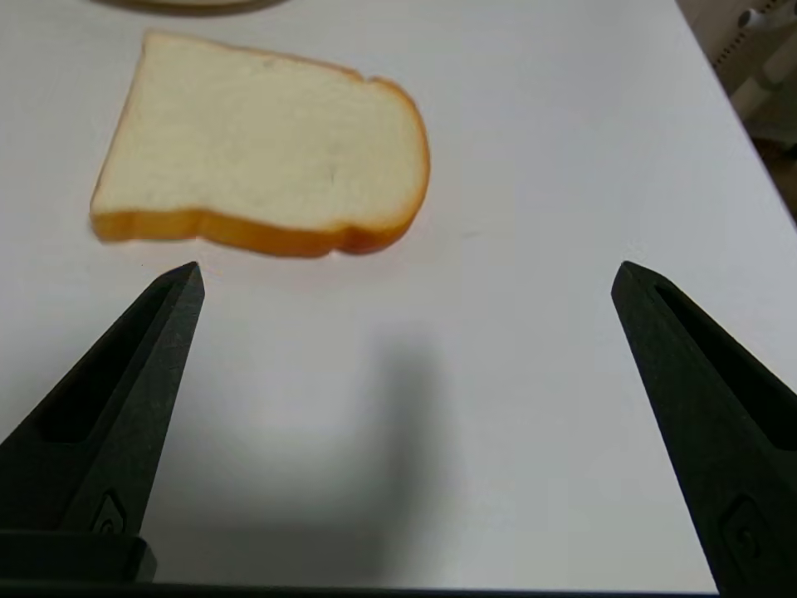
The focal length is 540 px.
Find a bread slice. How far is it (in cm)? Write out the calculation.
Location: (263, 145)
Opposite edges: (114, 133), (428, 185)
Span in the image = sqrt((428 - 114)^2 + (185 - 133)^2) = 318 px
True span: about 13.6 cm
Distance from the camera = focal length * true span / span in the image = 540 * 13.6 / 318 = 23.1 cm
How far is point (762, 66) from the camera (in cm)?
103.7
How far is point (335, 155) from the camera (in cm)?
24.2
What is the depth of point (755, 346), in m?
0.264
